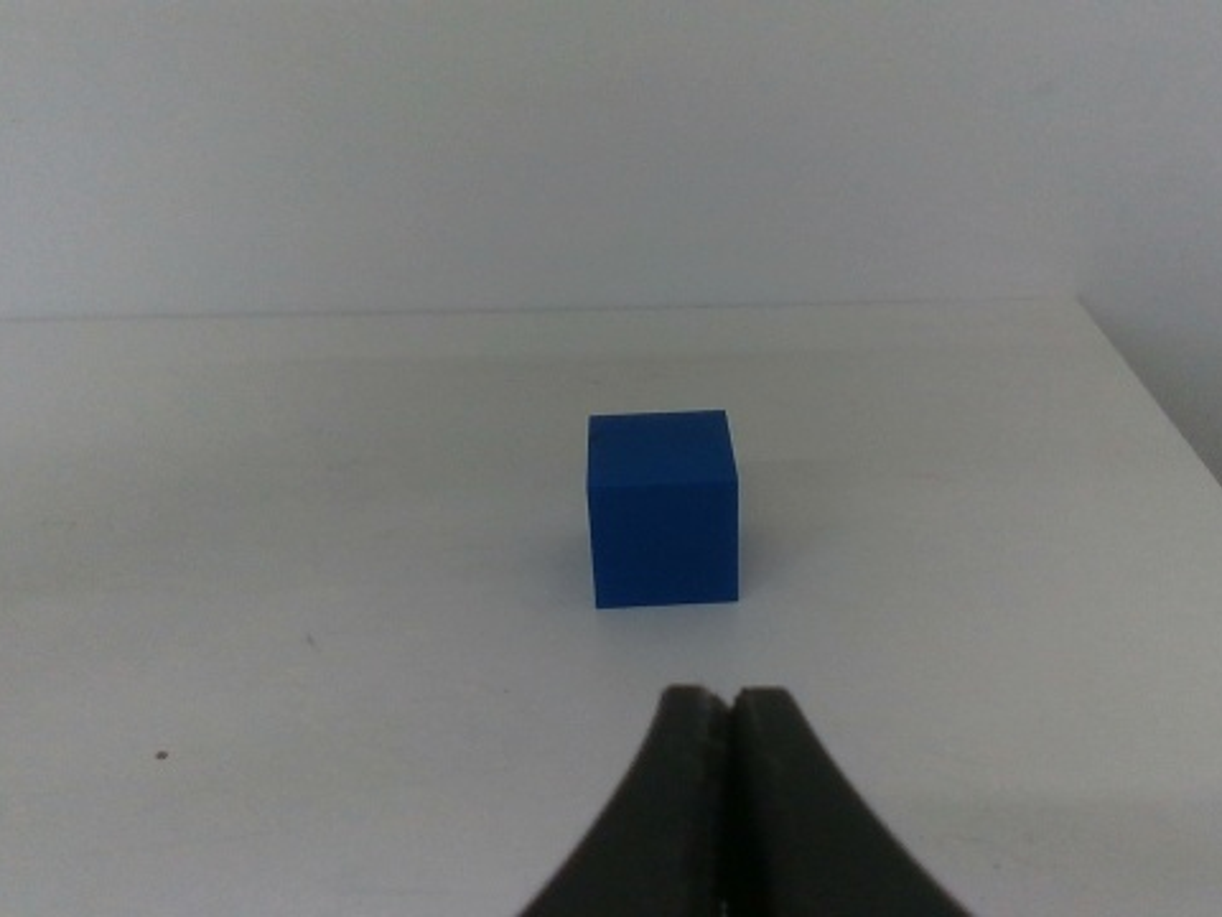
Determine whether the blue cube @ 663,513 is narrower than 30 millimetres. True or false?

false

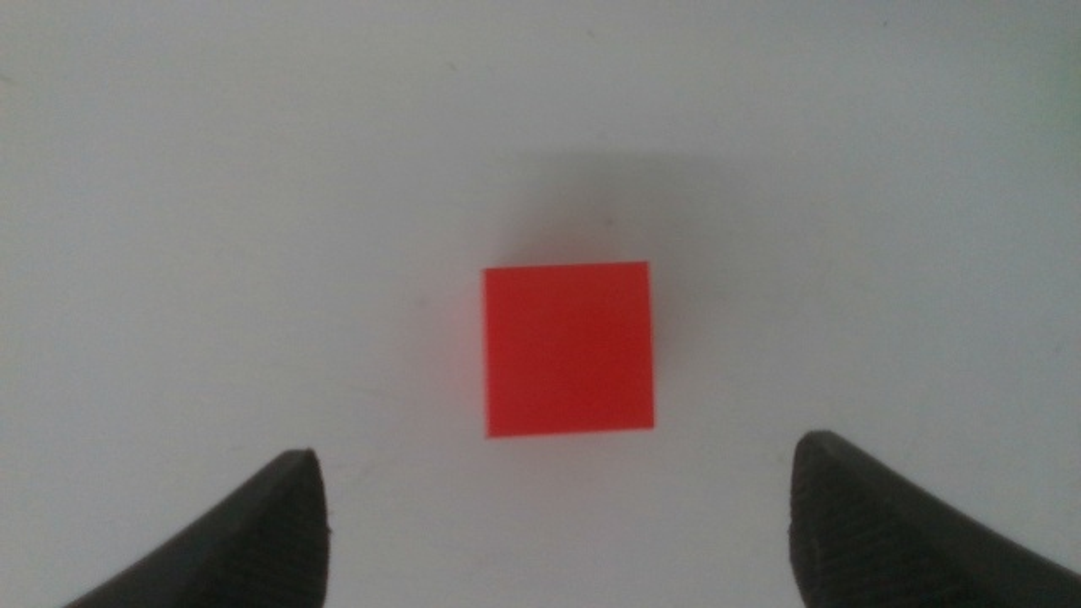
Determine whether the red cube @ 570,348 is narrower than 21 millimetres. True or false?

false

